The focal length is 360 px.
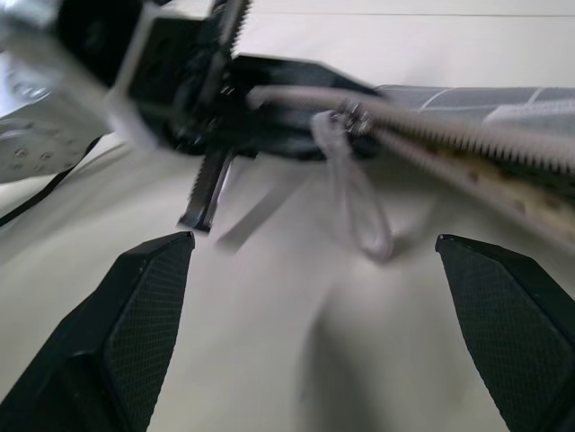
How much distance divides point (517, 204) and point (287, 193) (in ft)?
0.328

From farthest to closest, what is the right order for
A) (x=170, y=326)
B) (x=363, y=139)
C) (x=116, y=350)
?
(x=363, y=139)
(x=170, y=326)
(x=116, y=350)

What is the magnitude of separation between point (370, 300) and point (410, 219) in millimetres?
37

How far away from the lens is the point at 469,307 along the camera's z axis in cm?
8.5

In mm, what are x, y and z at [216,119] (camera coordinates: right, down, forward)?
(-24, -35, 130)

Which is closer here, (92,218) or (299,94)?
(299,94)

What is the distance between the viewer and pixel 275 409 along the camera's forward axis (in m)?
0.115

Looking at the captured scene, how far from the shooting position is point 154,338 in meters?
0.073

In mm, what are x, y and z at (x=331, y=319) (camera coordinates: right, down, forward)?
(18, 38, 131)

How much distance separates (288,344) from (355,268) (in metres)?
0.039

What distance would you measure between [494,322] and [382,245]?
6.7cm

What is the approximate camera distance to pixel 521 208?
0.099 meters

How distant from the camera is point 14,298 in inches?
7.71

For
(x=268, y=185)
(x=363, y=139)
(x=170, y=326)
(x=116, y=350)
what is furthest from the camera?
(x=268, y=185)

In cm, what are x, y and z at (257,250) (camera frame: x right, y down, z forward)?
(-1.1, 1.6, 16.0)

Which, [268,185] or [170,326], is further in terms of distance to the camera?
[268,185]

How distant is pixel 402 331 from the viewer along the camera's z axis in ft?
0.386

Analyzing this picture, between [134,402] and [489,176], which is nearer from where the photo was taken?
[134,402]

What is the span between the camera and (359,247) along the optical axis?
14.4 cm

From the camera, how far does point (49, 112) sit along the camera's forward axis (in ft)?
0.592

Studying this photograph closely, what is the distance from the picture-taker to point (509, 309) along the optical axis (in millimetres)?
70

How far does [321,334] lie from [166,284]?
0.068m

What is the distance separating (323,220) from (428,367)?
0.072 m
